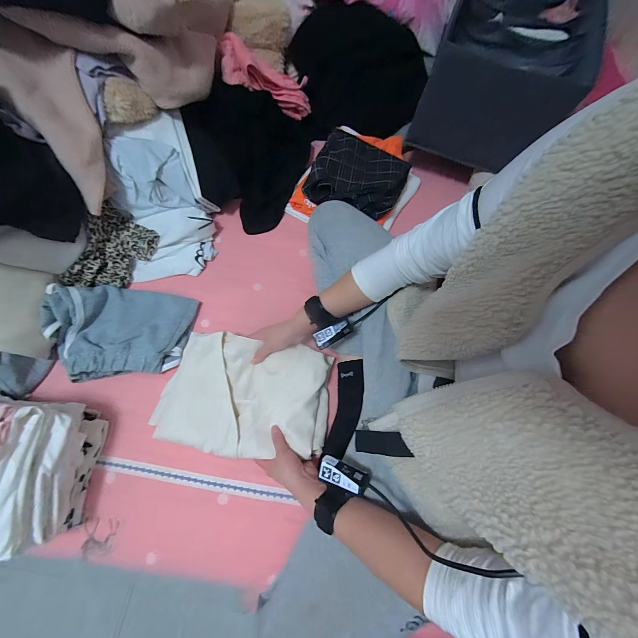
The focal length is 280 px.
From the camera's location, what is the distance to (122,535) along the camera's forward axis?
48.6 cm

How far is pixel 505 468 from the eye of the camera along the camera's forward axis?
204 millimetres

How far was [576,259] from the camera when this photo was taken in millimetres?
194

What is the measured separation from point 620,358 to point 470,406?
0.323 ft

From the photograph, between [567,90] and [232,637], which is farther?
[232,637]

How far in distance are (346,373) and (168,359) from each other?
357mm

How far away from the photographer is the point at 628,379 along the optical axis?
0.591 ft

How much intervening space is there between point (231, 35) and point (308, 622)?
3.536 feet

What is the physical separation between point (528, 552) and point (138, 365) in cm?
59.7

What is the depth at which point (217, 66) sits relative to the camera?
620 millimetres

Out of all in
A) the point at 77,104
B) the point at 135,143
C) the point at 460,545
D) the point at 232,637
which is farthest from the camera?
the point at 232,637

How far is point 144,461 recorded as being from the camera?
52.2 centimetres

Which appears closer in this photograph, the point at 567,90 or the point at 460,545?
the point at 460,545

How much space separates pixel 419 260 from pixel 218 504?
529mm

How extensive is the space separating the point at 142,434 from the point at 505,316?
619mm

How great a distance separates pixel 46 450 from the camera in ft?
1.39

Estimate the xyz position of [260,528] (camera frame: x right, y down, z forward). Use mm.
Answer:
(-101, 362, 490)

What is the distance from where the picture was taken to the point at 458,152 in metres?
0.62

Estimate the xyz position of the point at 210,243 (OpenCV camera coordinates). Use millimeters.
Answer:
(-253, -177, 659)

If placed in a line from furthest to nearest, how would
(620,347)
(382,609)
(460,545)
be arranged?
(382,609) → (460,545) → (620,347)

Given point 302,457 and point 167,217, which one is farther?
point 167,217

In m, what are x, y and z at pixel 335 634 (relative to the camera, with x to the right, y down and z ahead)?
(0.023, 0.436, 0.391)

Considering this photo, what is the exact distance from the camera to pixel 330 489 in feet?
1.36
